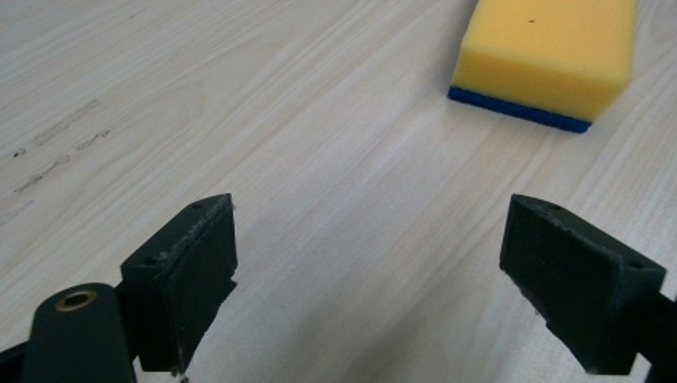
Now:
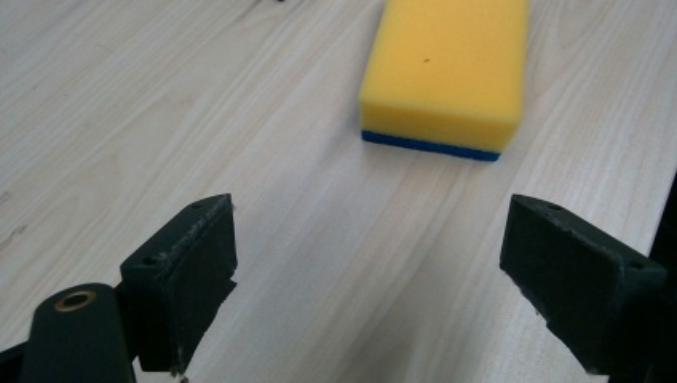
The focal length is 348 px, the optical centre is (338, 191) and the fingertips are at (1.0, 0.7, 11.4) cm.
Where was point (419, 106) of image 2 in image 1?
[522, 59]
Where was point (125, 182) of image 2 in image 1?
[208, 106]
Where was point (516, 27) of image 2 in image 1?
[624, 2]
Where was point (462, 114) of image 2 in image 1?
[565, 70]
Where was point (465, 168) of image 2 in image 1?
[549, 138]
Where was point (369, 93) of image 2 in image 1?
[473, 41]
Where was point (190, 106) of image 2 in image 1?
[279, 49]
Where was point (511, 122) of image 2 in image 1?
[617, 82]
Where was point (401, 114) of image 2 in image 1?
[501, 66]
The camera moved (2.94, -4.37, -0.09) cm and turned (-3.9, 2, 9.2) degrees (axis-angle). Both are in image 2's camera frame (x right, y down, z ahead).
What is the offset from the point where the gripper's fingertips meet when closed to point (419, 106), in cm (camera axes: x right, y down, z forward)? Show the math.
Same point in image 1: (522, 59)
Lens distortion: small
With the camera's turn undone = (522, 59) rotated by (3.9, -2, -9.2) degrees = (487, 6)
Parallax in y = 6 - 106 = -100 px
Pixels from centre = 6 - 191 = -185 px
Depth = (focal length * move down - pixels from centre * move ahead) / parallax = (348 * (-4.37) - (-185) * (-0.09)) / (-100) = (-1520.76 - 16.65) / (-100) = -1537.41 / (-100) = 15.4 cm
Right of the camera = (x - centre x) * depth / focal length = (419 - 338) * 15.4 / 348 = 3.6 cm
Down from the camera = (y - centre y) * depth / focal length = (106 - 191) * 15.4 / 348 = -3.8 cm
Offset = (right, down, depth) - fingertips = (3.6, -3.8, 15.4) - (1.0, 0.7, 11.4) = (2.6, -4.5, 4.0) cm
Between the fingers? no
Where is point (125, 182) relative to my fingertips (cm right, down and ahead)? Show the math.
Same point in image 1: (208, 106)
Lens distortion: small
With the camera's turn undone = (208, 106) rotated by (3.9, -2, -9.2) degrees = (177, 103)
Parallax in y = 103 - 182 = -79 px
Pixels from centre = 103 - 191 = -88 px
Depth = (focal length * move down - pixels from centre * move ahead) / parallax = (348 * (-4.37) - (-88) * (-0.09)) / (-79) = (-1520.76 - 7.92) / (-79) = -1528.68 / (-79) = 19.4 cm
Right of the camera = (x - centre x) * depth / focal length = (125 - 338) * 19.4 / 348 = -11.9 cm
Down from the camera = (y - centre y) * depth / focal length = (182 - 191) * 19.4 / 348 = -0.5 cm
Offset = (right, down, depth) - fingertips = (-11.9, -0.5, 19.4) - (1.0, 0.7, 11.4) = (-12.9, -1.2, 8.0) cm
Between the fingers? no
